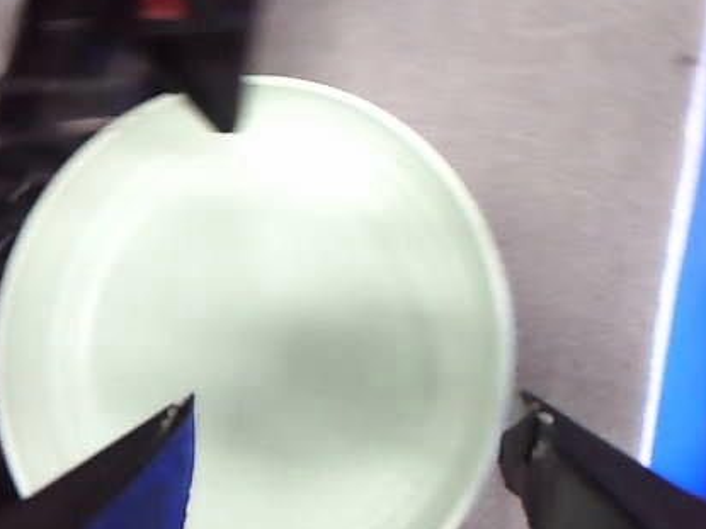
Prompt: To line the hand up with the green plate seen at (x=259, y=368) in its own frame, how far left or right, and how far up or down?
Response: Left: 3.9 cm; down: 7.4 cm

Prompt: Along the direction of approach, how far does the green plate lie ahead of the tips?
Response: 16.6 cm

